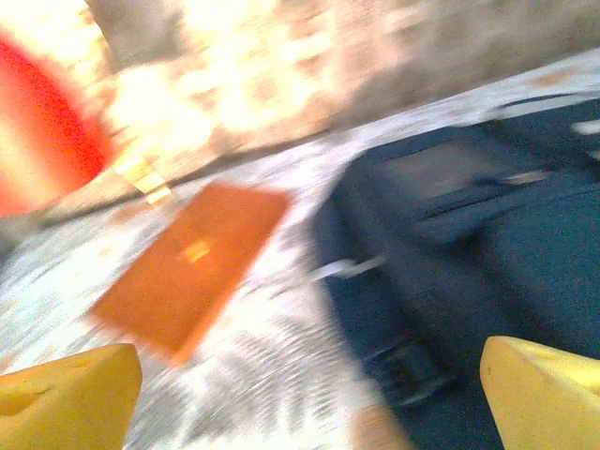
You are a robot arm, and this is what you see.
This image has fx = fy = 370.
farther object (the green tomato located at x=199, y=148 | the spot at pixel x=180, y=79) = can't see any green tomato
orange booklet (x, y) = x=192, y=267
